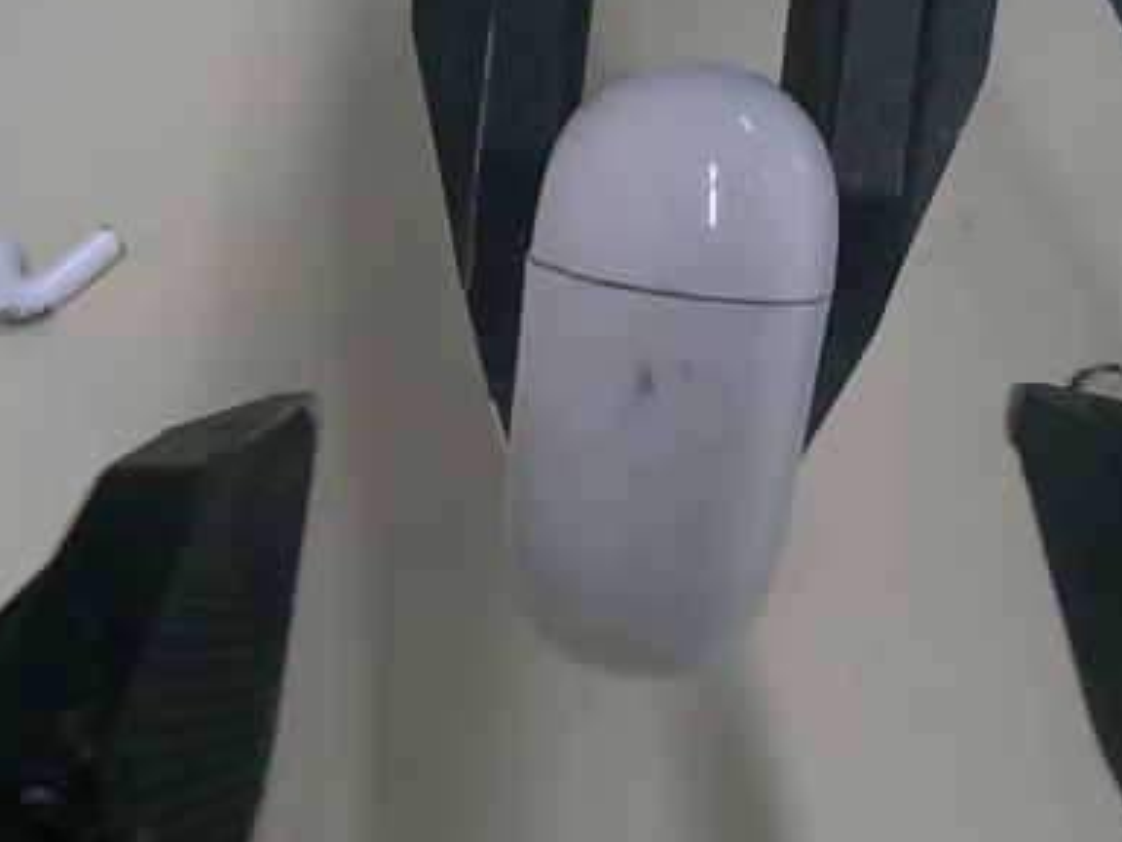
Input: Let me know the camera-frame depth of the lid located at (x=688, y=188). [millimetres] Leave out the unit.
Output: 80
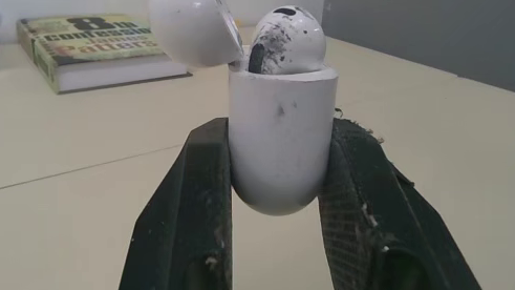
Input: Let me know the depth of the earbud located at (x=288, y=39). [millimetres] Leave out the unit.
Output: 74
